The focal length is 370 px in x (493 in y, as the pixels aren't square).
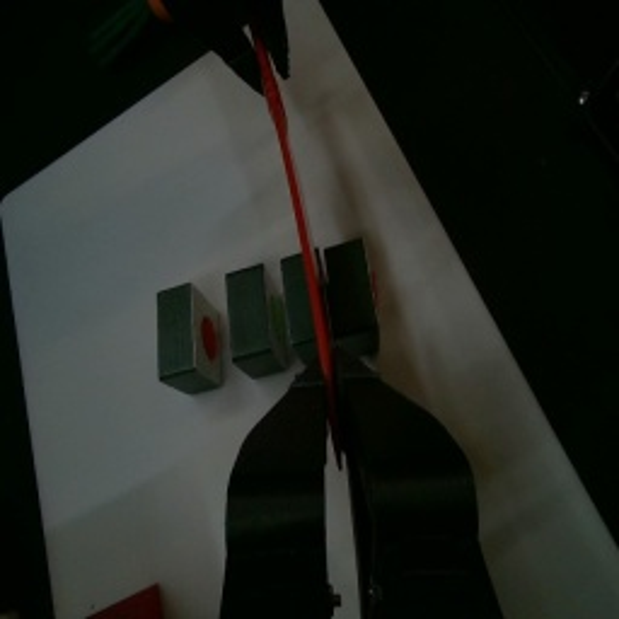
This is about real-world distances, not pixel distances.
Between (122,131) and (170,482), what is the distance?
0.200 m

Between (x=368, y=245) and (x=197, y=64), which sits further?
(x=197, y=64)

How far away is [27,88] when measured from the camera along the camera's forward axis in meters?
0.317

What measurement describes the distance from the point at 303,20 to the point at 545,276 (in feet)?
0.686

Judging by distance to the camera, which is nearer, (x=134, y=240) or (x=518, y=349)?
(x=518, y=349)

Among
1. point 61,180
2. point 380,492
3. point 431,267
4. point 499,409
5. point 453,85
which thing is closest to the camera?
point 380,492

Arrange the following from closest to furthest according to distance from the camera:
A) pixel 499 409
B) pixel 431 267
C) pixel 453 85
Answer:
pixel 499 409 < pixel 431 267 < pixel 453 85

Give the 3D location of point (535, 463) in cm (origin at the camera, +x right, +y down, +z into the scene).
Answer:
(10.1, 5.1, 16.6)

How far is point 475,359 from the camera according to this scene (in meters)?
0.184

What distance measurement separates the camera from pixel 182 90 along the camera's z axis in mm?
277

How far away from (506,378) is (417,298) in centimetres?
5.2

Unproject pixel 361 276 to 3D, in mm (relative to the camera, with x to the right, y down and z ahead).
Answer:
(23, -12, 175)

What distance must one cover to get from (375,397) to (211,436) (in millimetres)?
128

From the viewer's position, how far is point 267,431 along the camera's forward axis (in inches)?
3.48

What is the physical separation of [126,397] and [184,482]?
0.055m

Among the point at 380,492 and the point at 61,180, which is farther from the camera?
the point at 61,180

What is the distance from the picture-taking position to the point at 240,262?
226 mm

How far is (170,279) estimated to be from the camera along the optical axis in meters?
0.234

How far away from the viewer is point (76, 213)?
10.46 inches

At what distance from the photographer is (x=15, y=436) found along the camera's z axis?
227mm

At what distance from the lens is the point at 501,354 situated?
0.182 m

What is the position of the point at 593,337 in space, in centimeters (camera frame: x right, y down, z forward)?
(13.4, 0.9, 17.6)

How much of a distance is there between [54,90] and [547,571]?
414mm
